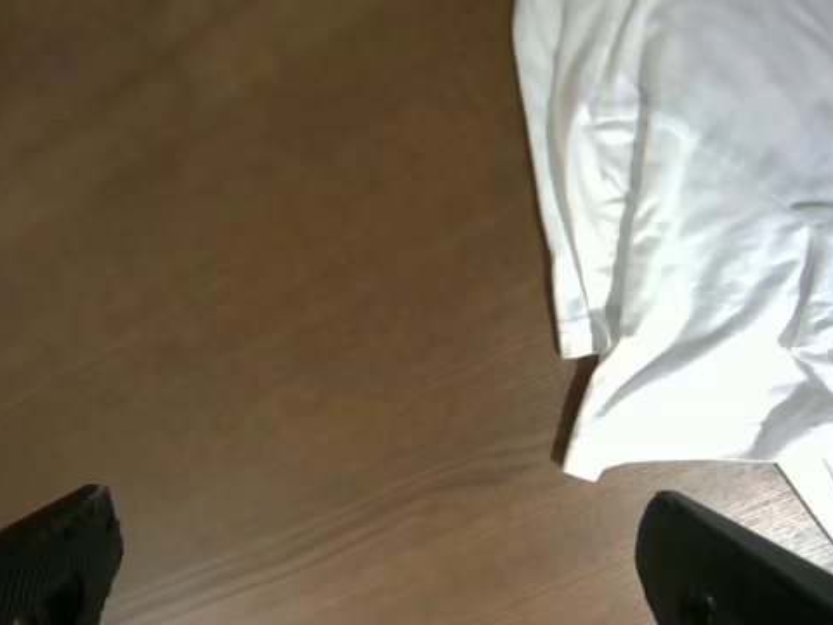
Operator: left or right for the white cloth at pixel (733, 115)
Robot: Right, I think.
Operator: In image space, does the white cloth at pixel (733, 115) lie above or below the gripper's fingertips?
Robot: In the picture, the white cloth at pixel (733, 115) is above the gripper's fingertips.
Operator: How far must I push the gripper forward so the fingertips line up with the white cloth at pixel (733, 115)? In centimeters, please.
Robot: 23.6 centimeters ahead.
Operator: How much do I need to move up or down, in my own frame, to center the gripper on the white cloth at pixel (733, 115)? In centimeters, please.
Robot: 4.3 centimeters up relative to the gripper axis.
